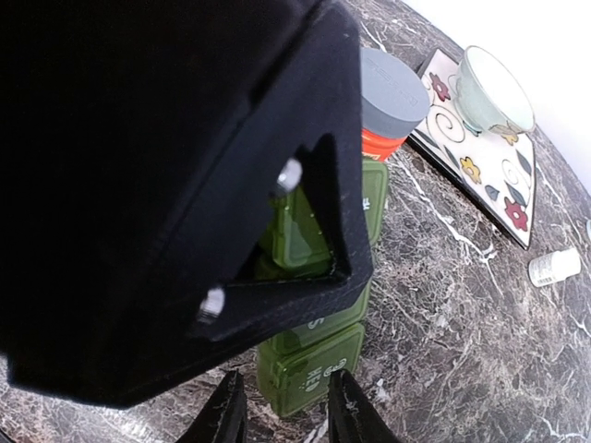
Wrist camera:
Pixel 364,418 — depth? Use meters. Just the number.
0.064

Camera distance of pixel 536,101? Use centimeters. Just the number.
43.7

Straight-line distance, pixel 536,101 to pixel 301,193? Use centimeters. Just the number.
63.1

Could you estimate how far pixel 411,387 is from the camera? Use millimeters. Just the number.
203

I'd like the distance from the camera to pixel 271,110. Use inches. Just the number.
1.3

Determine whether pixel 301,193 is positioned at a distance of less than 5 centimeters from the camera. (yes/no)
no

